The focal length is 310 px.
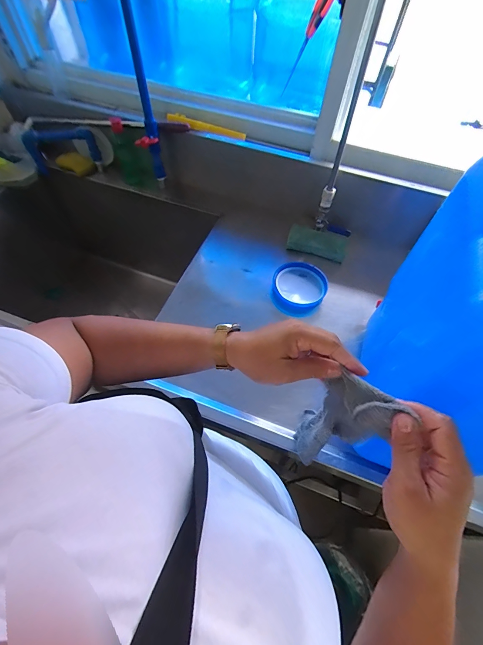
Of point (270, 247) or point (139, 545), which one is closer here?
point (139, 545)

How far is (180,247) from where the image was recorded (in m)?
1.41

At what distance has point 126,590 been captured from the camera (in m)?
0.16

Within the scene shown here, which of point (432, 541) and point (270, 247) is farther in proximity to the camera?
point (270, 247)

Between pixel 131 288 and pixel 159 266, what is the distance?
0.832 feet

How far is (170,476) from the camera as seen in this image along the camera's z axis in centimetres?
23.2

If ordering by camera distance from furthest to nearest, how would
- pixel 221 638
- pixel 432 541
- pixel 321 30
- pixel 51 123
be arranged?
pixel 51 123 > pixel 321 30 > pixel 432 541 > pixel 221 638

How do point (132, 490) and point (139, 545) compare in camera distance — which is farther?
point (132, 490)

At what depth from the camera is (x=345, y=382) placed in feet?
1.06

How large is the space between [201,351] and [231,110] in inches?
29.72

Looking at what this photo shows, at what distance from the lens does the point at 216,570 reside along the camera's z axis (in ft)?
0.64

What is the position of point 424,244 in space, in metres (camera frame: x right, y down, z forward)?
(0.263, -0.112, 0.447)

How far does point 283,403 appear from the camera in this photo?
0.59 metres

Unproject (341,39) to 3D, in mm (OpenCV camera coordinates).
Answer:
(188, -528, 582)

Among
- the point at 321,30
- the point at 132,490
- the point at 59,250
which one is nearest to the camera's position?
the point at 132,490

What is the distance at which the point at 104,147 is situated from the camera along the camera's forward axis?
914 millimetres

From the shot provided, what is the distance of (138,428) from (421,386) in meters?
0.28

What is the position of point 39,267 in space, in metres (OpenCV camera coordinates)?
(-0.809, -0.221, 1.248)

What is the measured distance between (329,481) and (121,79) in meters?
1.23

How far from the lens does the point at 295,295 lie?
0.73 m

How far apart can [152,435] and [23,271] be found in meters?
1.30

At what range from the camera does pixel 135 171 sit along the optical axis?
94.5 centimetres

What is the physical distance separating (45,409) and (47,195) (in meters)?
0.95
